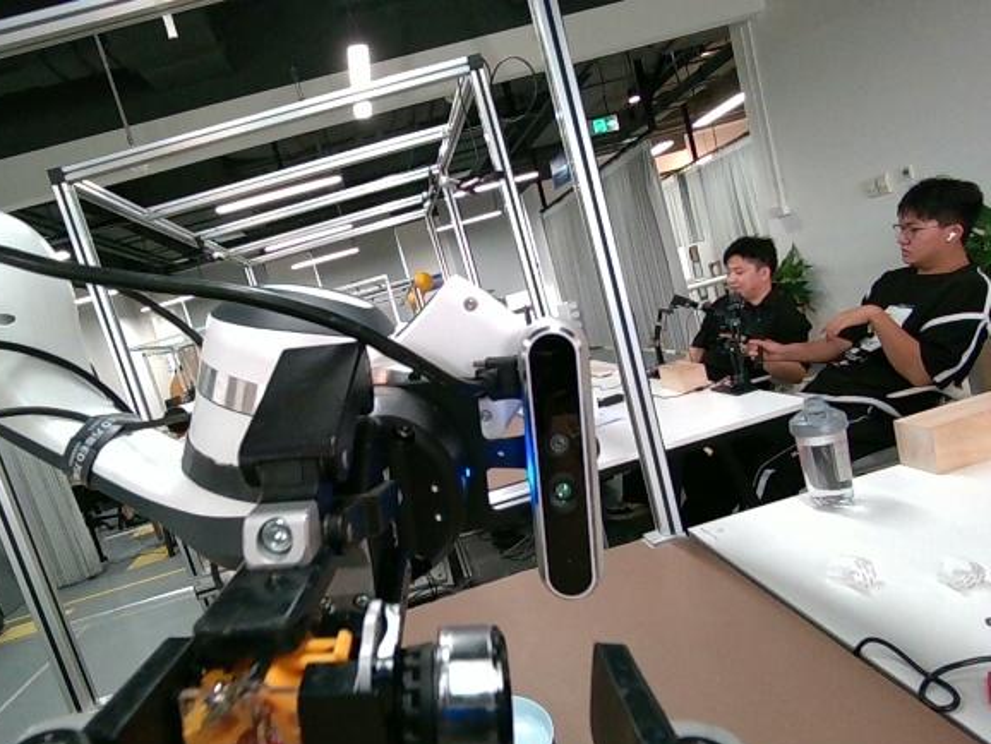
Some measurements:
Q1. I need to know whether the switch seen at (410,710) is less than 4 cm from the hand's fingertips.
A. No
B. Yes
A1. B

